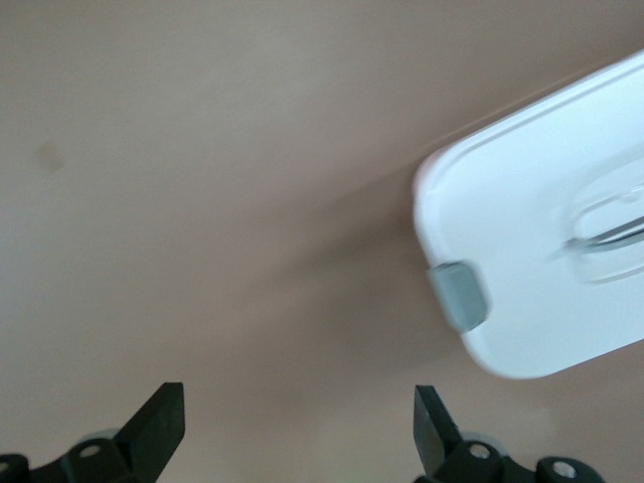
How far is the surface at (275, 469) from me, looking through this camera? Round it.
23 inches

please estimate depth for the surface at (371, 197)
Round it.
18 inches

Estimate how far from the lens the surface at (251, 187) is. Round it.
17 inches

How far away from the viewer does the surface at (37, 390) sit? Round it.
21 inches

